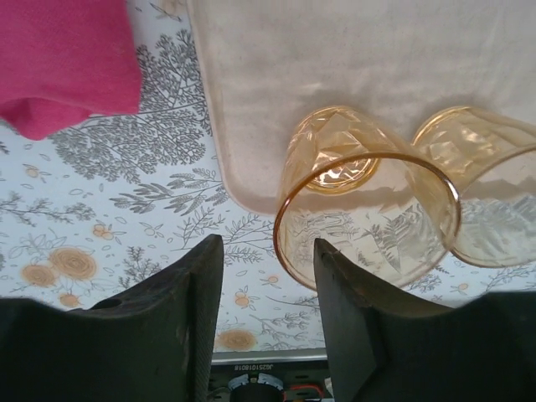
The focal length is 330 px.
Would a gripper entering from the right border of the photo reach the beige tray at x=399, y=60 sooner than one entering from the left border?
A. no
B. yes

B. yes

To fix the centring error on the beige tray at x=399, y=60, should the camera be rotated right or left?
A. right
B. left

A. right

